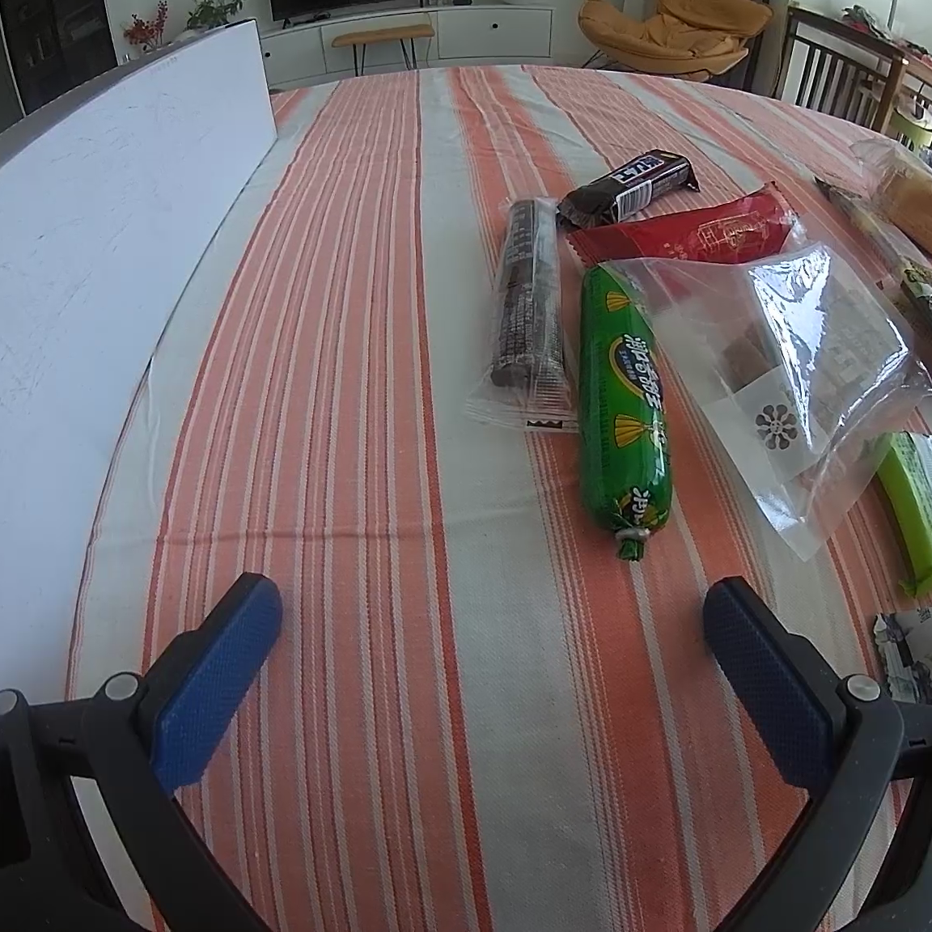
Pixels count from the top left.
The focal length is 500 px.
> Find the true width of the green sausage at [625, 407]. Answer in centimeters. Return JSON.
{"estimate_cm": 2.2}
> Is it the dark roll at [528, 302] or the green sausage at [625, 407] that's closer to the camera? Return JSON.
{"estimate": "green sausage"}
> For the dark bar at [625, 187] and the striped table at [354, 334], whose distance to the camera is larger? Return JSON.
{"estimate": "dark bar"}
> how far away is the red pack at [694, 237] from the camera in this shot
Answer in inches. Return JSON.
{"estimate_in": 6.7}
